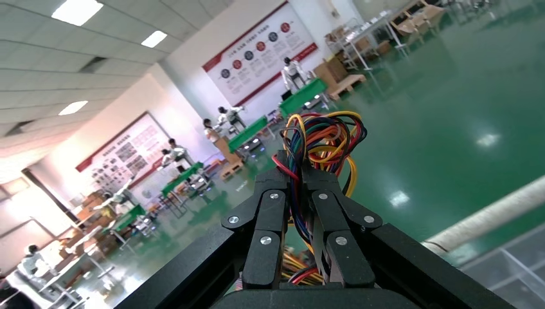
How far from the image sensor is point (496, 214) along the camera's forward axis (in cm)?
38.9

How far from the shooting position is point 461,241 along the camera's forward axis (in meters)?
0.39

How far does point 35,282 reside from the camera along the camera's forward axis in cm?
409.6

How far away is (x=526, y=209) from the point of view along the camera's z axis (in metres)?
0.38
